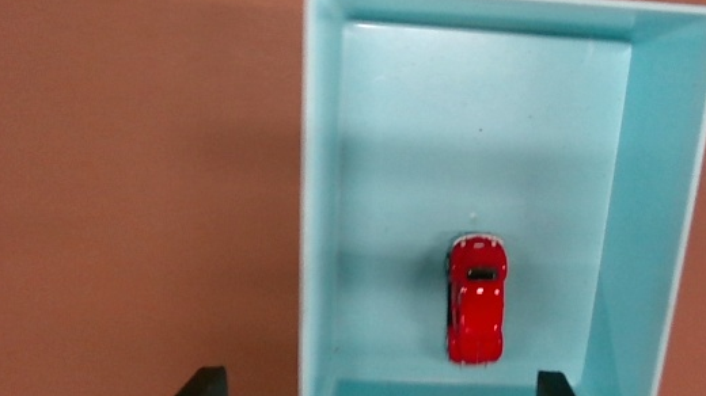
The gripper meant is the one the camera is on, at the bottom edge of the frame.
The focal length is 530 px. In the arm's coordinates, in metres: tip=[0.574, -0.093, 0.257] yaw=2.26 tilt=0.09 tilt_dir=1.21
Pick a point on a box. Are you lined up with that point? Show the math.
Box: at (670, 206)
Where the gripper would land: (389, 204)
Error right in the image ≈ 0.186 m
Error up in the image ≈ 0.012 m
Image right, in the arm's axes = (cos(yaw), sin(yaw)) = (cos(2.26), sin(2.26)) = (-0.636, 0.772)
Image up, in the arm's axes = (-sin(yaw), cos(yaw)) = (-0.772, -0.636)
Move = error right × image right + error up × image up = 0.186 × (-0.636, 0.772) + 0.012 × (-0.772, -0.636) = (-0.128, 0.136) m
Target = tip + move = (0.574, -0.093) + (-0.128, 0.136) = (0.446, 0.043) m
Length of the move = √((-0.128)² + 0.136²) = 0.187 m
Lined up (within 0.02 m)? 0.187 ≥ 0.02, so no
